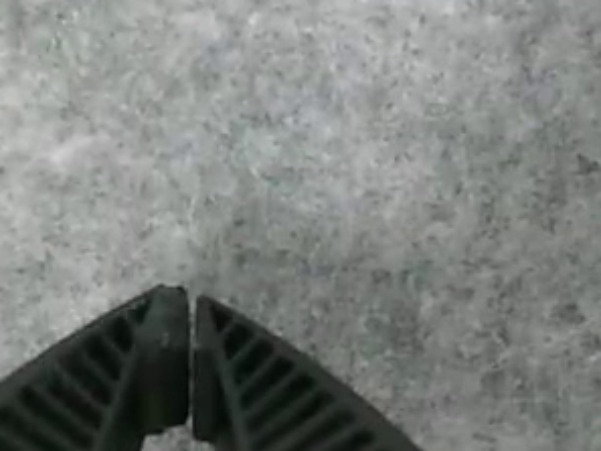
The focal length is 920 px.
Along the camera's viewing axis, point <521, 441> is 14.0 cm out.
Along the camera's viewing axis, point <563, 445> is 14.1 cm out.
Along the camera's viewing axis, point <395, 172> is 13.9 cm out.
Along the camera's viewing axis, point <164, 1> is 13.7 cm out.
